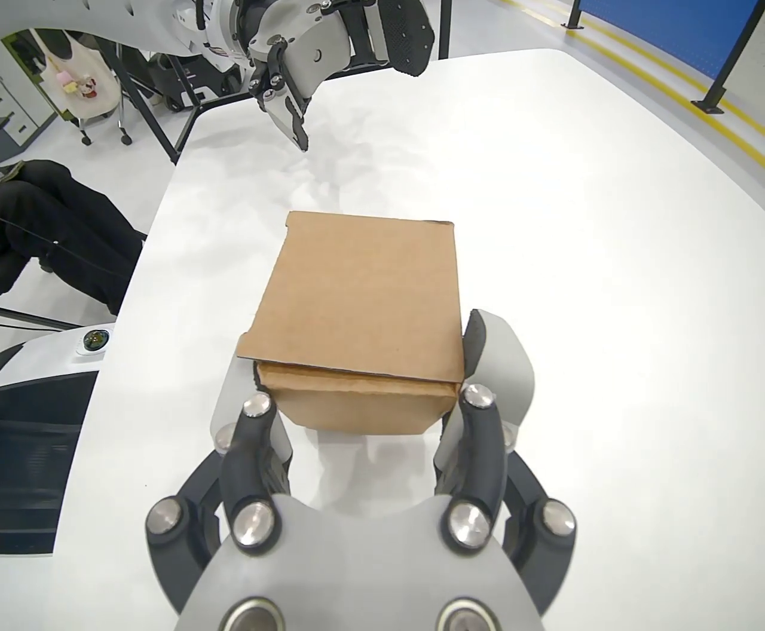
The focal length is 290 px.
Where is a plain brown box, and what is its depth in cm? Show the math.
Position in the image: (354, 336)
Opposite edges: (255, 316), (461, 332)
Apparent size = sqrt((461 - 255)^2 + (332 - 316)^2) = 207 px
Physical size ≈ 7.3 cm
Depth = focal length * physical size / apparent size = 290 * 7.3 / 207 = 10.2 cm
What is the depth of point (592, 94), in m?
0.348
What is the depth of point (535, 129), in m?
0.317
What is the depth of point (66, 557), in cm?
15.8
